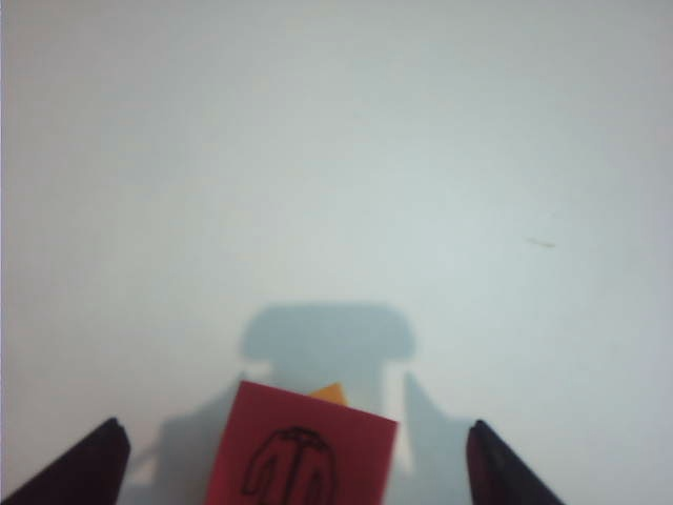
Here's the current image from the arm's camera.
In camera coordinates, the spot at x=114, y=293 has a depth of 268 millimetres.
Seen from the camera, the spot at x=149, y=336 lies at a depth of 258 millimetres.
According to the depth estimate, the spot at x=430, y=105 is 304 millimetres from the camera.
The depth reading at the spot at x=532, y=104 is 300 millimetres.
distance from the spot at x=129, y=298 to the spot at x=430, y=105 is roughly 214 millimetres
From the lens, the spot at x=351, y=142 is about 297 millimetres away.
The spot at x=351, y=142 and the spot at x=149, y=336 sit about 162 millimetres from each other.
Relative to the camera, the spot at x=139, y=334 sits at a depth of 258 millimetres.
